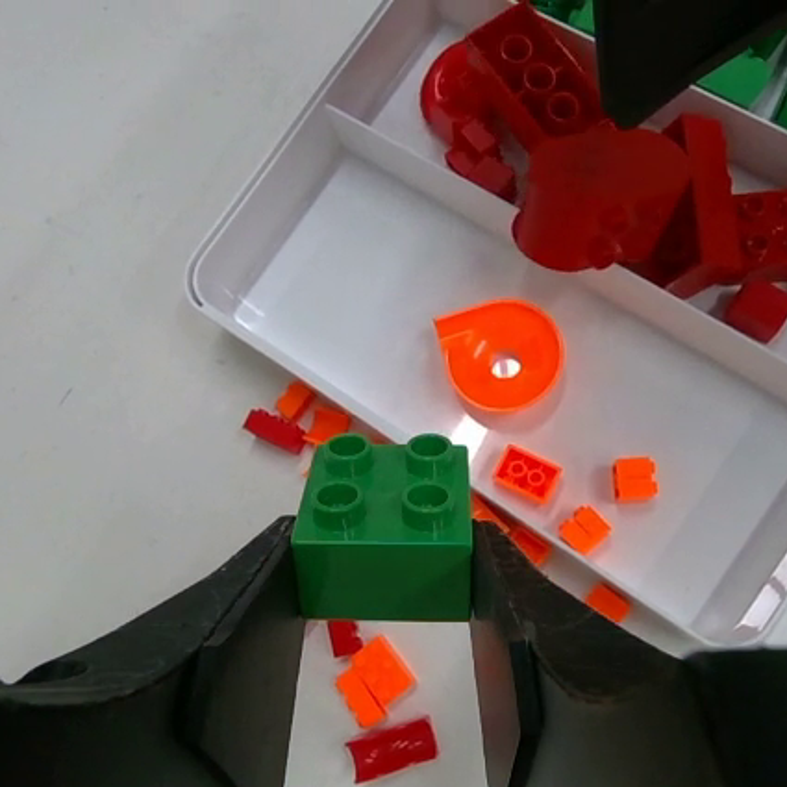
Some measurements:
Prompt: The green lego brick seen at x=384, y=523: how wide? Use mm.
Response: 32

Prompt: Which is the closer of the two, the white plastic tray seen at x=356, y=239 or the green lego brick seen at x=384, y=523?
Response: green lego brick

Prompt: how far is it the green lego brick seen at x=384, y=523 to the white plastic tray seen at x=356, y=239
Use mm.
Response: 231

